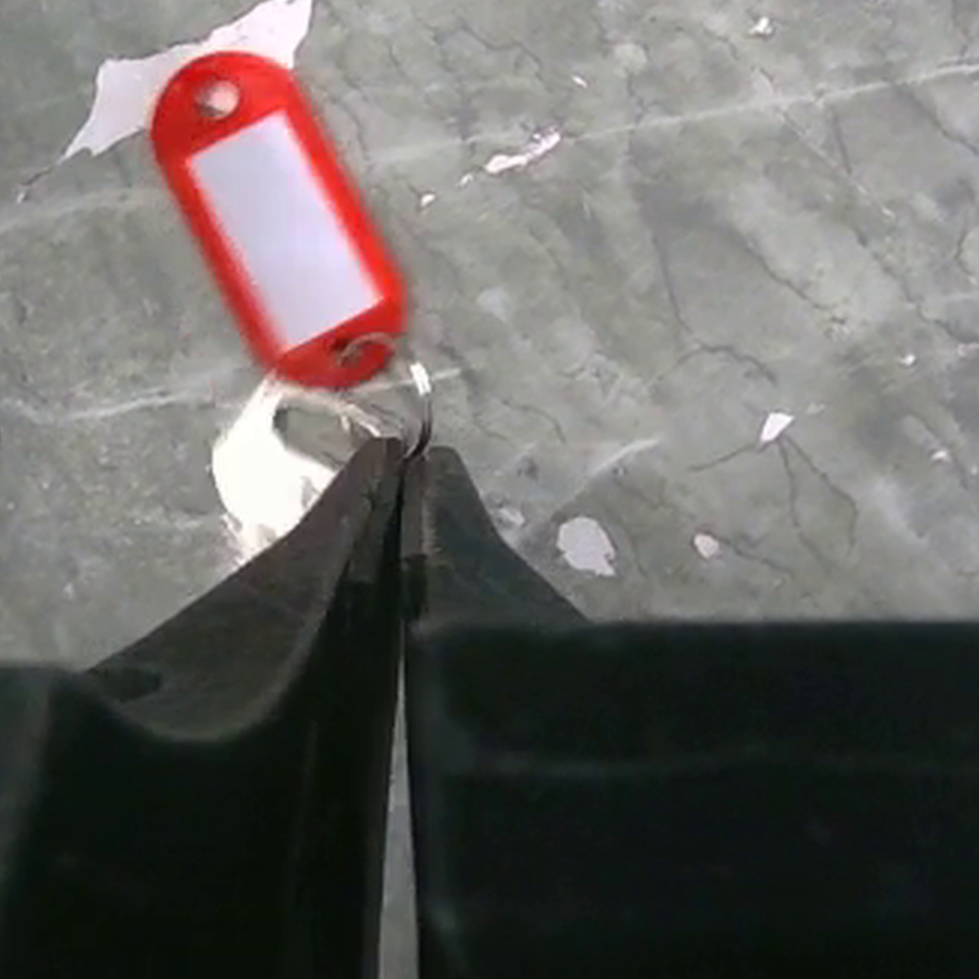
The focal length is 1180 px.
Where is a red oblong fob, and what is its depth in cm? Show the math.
Location: (282, 226)
Edge pixels: (197, 62), (361, 381)
Size in the image = sqrt((361 - 197)**2 + (381 - 62)**2) = 359 px
Physical size ~ 4.9 cm
Distance = focal length * physical size / size in the image = 1180 * 4.9 / 359 = 16.1 cm
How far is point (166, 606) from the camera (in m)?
0.159
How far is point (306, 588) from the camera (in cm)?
9.5
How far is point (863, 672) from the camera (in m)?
0.034
